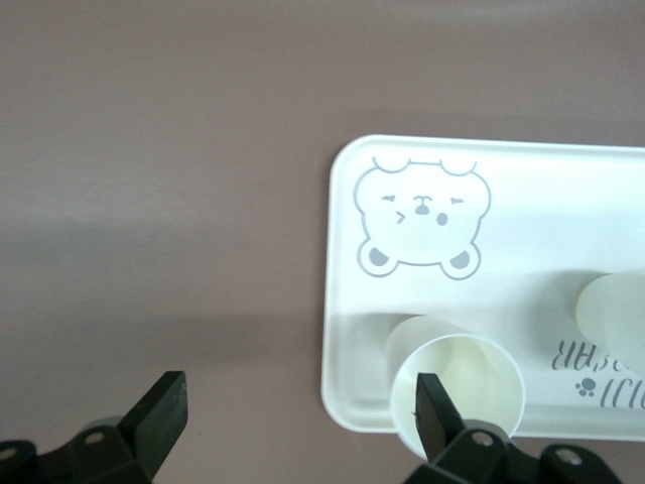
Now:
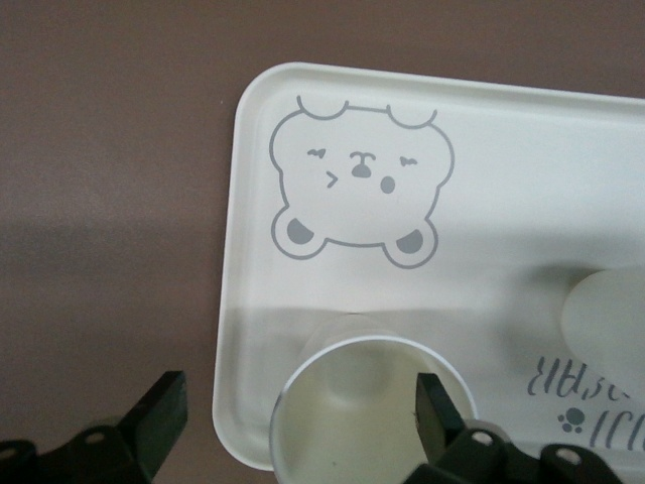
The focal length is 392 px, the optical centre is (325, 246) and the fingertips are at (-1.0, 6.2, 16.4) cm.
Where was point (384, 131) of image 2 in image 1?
[438, 179]
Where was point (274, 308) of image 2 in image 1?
[362, 313]
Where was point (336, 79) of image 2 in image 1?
[402, 144]
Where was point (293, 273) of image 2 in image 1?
[375, 287]
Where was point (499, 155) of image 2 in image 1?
[524, 192]
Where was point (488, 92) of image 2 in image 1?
[515, 148]
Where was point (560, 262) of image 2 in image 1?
[572, 270]
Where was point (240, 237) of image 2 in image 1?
[336, 263]
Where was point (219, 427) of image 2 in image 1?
[328, 400]
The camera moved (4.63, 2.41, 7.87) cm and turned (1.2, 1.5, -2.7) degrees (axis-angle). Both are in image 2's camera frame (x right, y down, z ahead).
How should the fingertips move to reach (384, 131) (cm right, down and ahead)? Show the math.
In image 1: (438, 179)
Lens distortion: small
Corrected for the turn = (438, 179) rotated by (-1.2, -1.5, 2.7) degrees = (429, 193)
Parallax in y = 193 - 131 = 62 px
Pixels from centre = 193 - 246 = -53 px
Depth = (focal length * move down - pixels from centre * move ahead) / parallax = (392 * 2.41 - (-53) * 7.87) / 62 = (944.72 - (-417.11)) / 62 = 1361.83 / 62 = 22.0 cm
Right of the camera = (x - centre x) * depth / focal length = (384 - 325) * 22.0 / 392 = 3.3 cm
Down from the camera = (y - centre y) * depth / focal length = (131 - 246) * 22.0 / 392 = -6.5 cm
From the fingertips = (right, down, depth) - fingertips = (3.3, -6.5, 22.0) - (-1.0, 6.2, 16.4) = (4.3, -12.7, 5.6) cm
Would the fingertips close on that exact spot? no
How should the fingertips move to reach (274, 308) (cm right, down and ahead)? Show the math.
In image 1: (362, 313)
Lens distortion: small
Corrected for the turn = (362, 313) rotated by (-1.2, -1.5, 2.7) degrees = (348, 323)
Parallax in x = 348 - 274 = 74 px
Pixels from centre = 348 - 325 = 23 px
Depth = (focal length * move right - pixels from centre * move ahead) / parallax = (392 * 4.63 - 23 * 7.87) / 74 = (1814.96 - 181.01) / 74 = 1633.95 / 74 = 22.1 cm
Right of the camera = (x - centre x) * depth / focal length = (274 - 325) * 22.1 / 392 = -2.9 cm
Down from the camera = (y - centre y) * depth / focal length = (308 - 246) * 22.1 / 392 = 3.5 cm
From the fingertips = (right, down, depth) - fingertips = (-2.9, 3.5, 22.1) - (-1.0, 6.2, 16.4) = (-1.9, -2.7, 5.7) cm
Would the fingertips close on that exact spot? no
